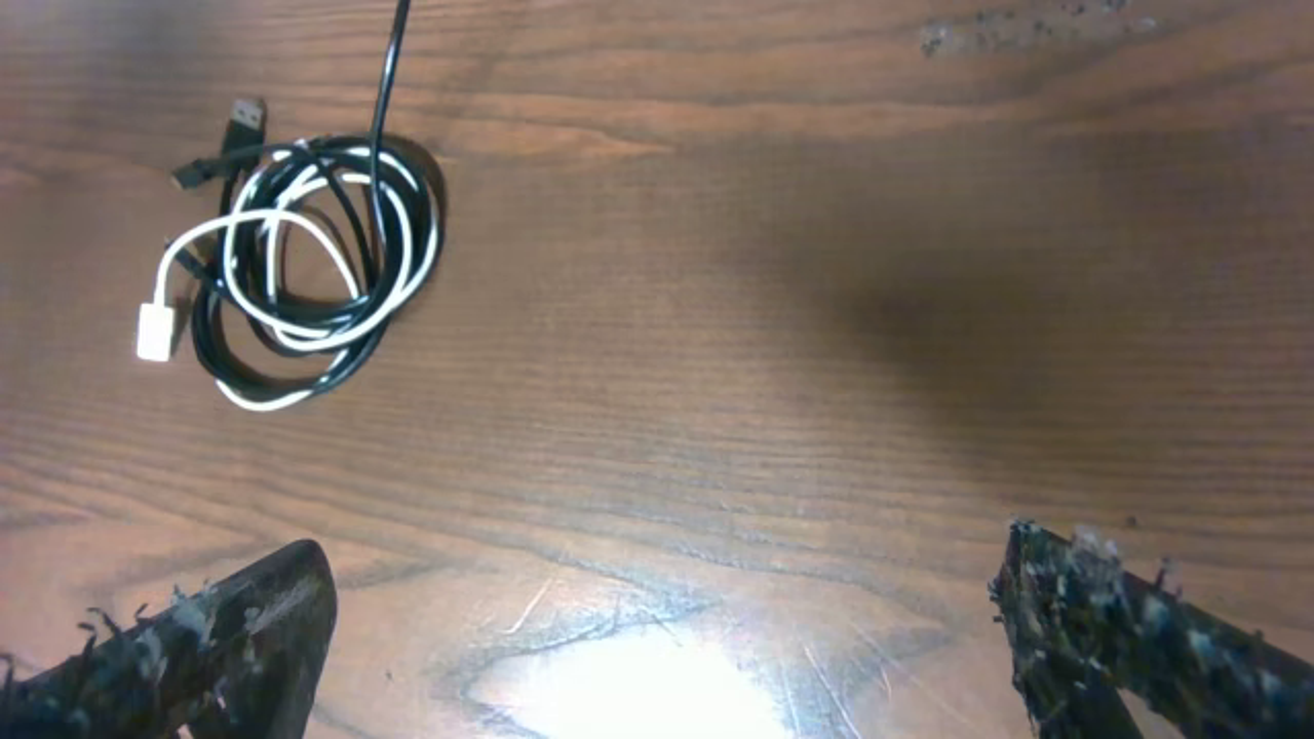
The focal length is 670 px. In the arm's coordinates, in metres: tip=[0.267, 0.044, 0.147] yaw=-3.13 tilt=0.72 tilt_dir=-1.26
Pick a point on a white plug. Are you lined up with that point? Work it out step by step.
White plug: pixel (157, 315)
Going straight down, the gripper lands at: (759, 568)
Gap right in the image ≈ -0.287 m
Gap up in the image ≈ 0.114 m
Image right, in the arm's axes = (cos(yaw), sin(yaw)) = (cos(-3.13), sin(-3.13)) = (-1.000, -0.012)
Image up, in the arm's axes = (-sin(yaw), cos(yaw)) = (0.012, -1.000)
Move = gap right * image right + gap up * image up = -0.287 * (-1.000, -0.012) + 0.114 * (0.012, -1.000) = (0.288, -0.111) m
Target = tip + move = (0.267, 0.044) + (0.288, -0.111) = (0.555, -0.067) m
Distance to move = sqrt(0.288^2 + (-0.111)^2) = 0.309 m
Lined up (within 0.02 m)? 0.309 >= 0.02, so no
